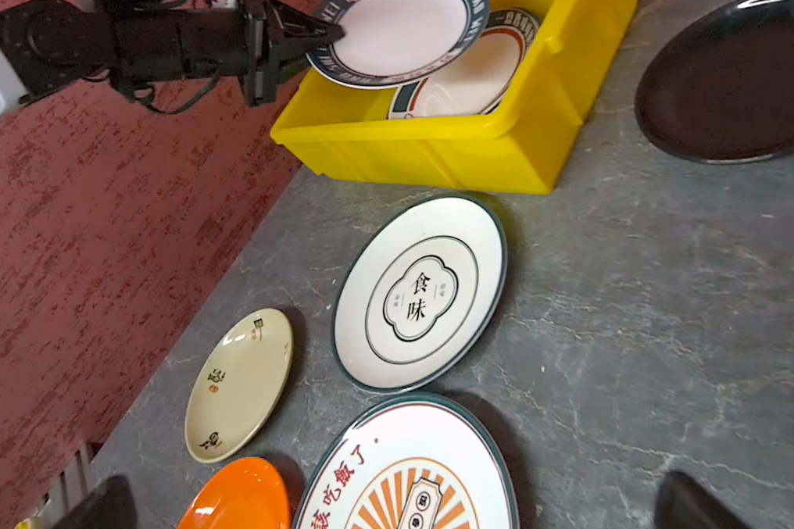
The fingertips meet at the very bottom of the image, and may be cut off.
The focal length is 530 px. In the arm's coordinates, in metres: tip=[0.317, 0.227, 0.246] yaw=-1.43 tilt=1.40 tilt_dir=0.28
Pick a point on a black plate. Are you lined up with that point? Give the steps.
Black plate: at (782, 67)
Going straight down, the gripper lands: below the image
Gap right in the image ~ 0.183 m
Gap up in the image ~ 0.289 m
Image right, in the arm's axes = (cos(yaw), sin(yaw)) = (cos(-1.43), sin(-1.43)) = (0.140, -0.990)
Image up, in the arm's axes = (-sin(yaw), cos(yaw)) = (0.990, 0.140)
Move = gap right * image right + gap up * image up = 0.183 * (0.140, -0.990) + 0.289 * (0.990, 0.140) = (0.312, -0.141) m
Goal = tip + move = (0.317, 0.227) + (0.312, -0.141) = (0.629, 0.086) m
Length of the move = sqrt(0.312**2 + (-0.141)**2) = 0.342 m
Lined up (within 0.02 m)? 0.342 >= 0.02, so no
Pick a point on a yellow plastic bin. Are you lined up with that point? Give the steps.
Yellow plastic bin: at (485, 148)
Going straight down, the gripper lands: below the image
Gap right in the image ~ -0.012 m
Gap up in the image ~ 0.304 m
Image right, in the arm's axes = (cos(yaw), sin(yaw)) = (cos(-1.43), sin(-1.43)) = (0.140, -0.990)
Image up, in the arm's axes = (-sin(yaw), cos(yaw)) = (0.990, 0.140)
Move = gap right * image right + gap up * image up = -0.012 * (0.140, -0.990) + 0.304 * (0.990, 0.140) = (0.299, 0.054) m
Goal = tip + move = (0.317, 0.227) + (0.299, 0.054) = (0.616, 0.281) m
Length of the move = sqrt(0.299**2 + 0.054**2) = 0.304 m
Lined up (within 0.02 m)? 0.304 >= 0.02, so no
